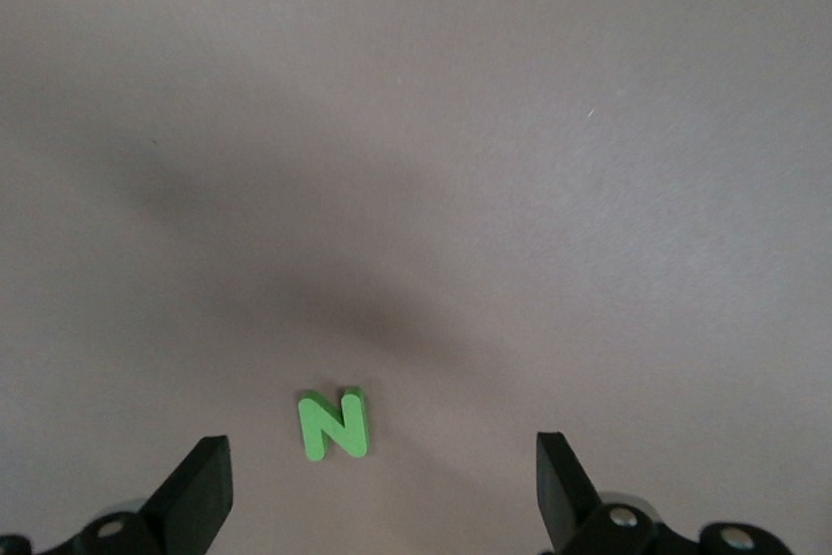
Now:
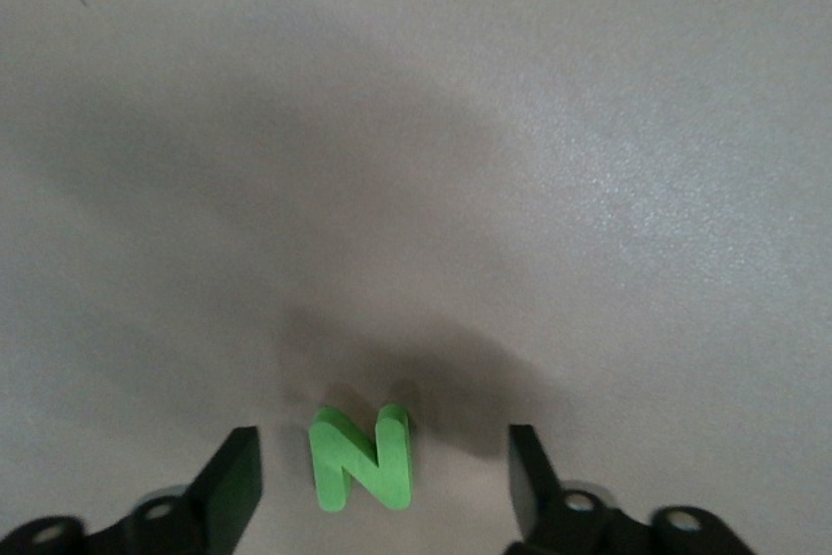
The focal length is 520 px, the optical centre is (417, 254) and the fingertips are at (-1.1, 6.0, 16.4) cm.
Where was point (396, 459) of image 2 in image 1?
[356, 422]
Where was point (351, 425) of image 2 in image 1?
[325, 401]
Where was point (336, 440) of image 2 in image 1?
[316, 411]
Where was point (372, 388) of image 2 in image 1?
[340, 372]
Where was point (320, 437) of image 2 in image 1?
[305, 409]
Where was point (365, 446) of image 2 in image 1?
[335, 414]
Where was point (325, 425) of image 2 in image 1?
[308, 401]
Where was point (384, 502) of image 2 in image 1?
[349, 452]
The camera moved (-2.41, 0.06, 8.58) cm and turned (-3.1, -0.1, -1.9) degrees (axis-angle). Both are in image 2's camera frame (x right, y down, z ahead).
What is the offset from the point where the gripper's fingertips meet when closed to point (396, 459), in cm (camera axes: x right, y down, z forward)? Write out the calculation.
Match in image 1: (356, 422)
Lens distortion: small
Without the rotation = (356, 422) rotated by (3.1, 0.1, 1.9) degrees = (353, 389)
Shift in y = 389 - 459 = -70 px
Pixels from centre = 389 - 254 = 135 px
Depth = (focal length * move down - pixels from centre * move ahead) / shift = (520 * 0.06 - 135 * 8.58) / (-70) = (31.2 - 1158.3) / (-70) = -1127.1 / (-70) = 16.1 cm
Right of the camera = (x - centre x) * depth / focal length = (396 - 417) * 16.1 / 520 = -0.7 cm
Down from the camera = (y - centre y) * depth / focal length = (459 - 254) * 16.1 / 520 = 6.3 cm
Offset = (right, down, depth) - fingertips = (-0.7, 6.3, 16.1) - (-1.1, 6.0, 16.4) = (0.4, 0.3, -0.3) cm
Between the fingers? yes
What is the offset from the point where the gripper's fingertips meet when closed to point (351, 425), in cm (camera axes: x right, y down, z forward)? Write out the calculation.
Match in image 1: (325, 401)
Lens distortion: small
Without the rotation = (325, 401) rotated by (3.1, 0.1, 1.9) degrees = (323, 368)
Shift in y = 368 - 425 = -57 px
Pixels from centre = 368 - 254 = 114 px
Depth = (focal length * move down - pixels from centre * move ahead) / shift = (520 * 0.06 - 114 * 8.58) / (-57) = (31.2 - 978.12) / (-57) = -946.92 / (-57) = 16.6 cm
Right of the camera = (x - centre x) * depth / focal length = (351 - 417) * 16.6 / 520 = -2.1 cm
Down from the camera = (y - centre y) * depth / focal length = (425 - 254) * 16.6 / 520 = 5.5 cm
Offset = (right, down, depth) - fingertips = (-2.1, 5.5, 16.6) - (-1.1, 6.0, 16.4) = (-1.0, -0.5, 0.2) cm
Between the fingers? yes
